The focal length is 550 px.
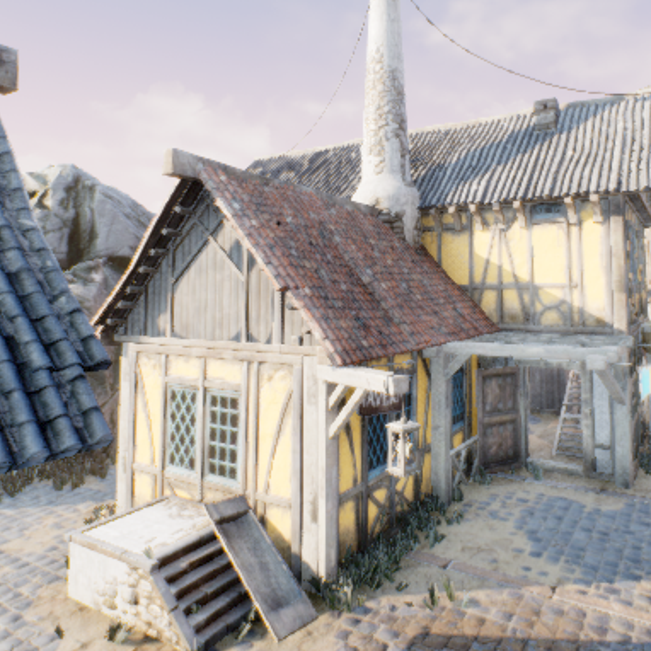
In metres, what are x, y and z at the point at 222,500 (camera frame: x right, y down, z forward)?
(-1.35, 2.28, 7.95)

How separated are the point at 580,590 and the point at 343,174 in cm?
1207

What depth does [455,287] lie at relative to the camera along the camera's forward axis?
1256 centimetres

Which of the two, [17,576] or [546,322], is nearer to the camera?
[17,576]

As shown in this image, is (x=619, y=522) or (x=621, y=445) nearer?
(x=619, y=522)

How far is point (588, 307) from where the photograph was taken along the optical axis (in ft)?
36.7

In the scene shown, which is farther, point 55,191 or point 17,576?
point 55,191

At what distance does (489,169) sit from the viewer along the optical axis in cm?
1273

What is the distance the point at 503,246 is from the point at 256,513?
25.6 feet

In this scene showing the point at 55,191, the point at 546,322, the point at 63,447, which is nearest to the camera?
the point at 63,447

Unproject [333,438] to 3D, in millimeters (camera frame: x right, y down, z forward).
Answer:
(132, 1407, 7367)

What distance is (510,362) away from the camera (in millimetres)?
12276

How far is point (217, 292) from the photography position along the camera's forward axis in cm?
844

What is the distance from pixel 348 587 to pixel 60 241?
425 inches

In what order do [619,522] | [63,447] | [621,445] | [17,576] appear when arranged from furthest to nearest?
1. [621,445]
2. [619,522]
3. [17,576]
4. [63,447]

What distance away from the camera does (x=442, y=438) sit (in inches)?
397

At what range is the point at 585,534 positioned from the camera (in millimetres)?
8944

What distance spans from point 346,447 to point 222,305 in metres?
2.75

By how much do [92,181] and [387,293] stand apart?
392 inches

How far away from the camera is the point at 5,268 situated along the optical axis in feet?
12.4

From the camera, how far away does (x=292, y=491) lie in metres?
7.69

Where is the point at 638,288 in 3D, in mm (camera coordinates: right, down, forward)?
(7803, -941, 12985)

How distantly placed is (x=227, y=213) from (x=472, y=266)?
692cm
